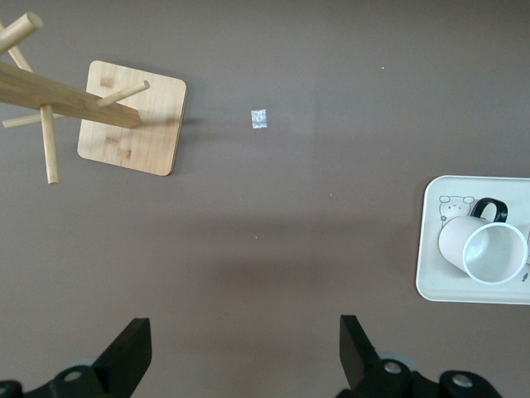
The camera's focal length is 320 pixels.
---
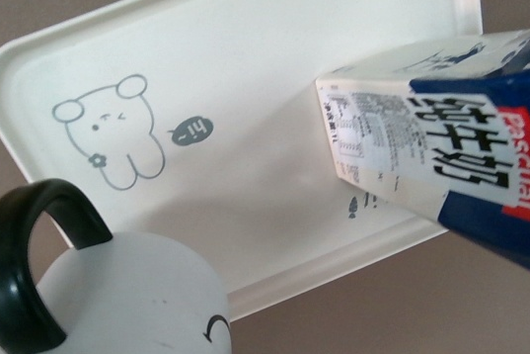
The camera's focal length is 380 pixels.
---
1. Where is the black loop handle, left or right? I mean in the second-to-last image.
right
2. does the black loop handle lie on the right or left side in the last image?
left
